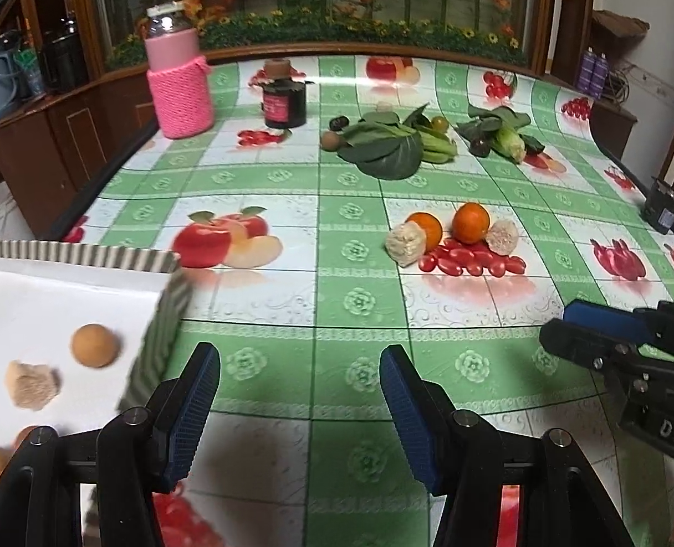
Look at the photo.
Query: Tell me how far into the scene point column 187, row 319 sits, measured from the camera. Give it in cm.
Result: 20.4 centimetres
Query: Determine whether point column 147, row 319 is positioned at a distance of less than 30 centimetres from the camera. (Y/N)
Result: Y
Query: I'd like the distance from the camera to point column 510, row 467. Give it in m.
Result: 0.067 metres
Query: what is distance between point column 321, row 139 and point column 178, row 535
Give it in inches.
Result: 14.7 inches
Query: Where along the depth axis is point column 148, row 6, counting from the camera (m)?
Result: 0.832 metres
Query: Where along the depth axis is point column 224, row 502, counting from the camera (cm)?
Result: 12.9 centimetres
